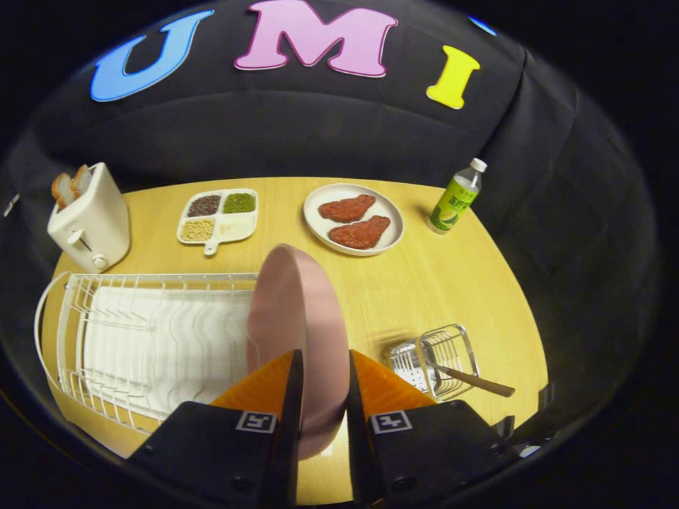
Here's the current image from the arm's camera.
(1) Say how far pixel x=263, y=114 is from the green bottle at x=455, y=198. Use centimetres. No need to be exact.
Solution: approx 47 centimetres
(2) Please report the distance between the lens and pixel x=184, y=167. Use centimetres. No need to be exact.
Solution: Approximately 46 centimetres.
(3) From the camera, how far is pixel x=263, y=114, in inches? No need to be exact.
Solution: Looks like 17 inches.
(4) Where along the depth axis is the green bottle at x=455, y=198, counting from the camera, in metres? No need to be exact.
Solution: The camera is 0.42 metres from the green bottle at x=455, y=198.
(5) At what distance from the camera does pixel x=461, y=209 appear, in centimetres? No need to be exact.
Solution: The depth is 43 centimetres.
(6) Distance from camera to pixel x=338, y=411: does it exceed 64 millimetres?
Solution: Yes
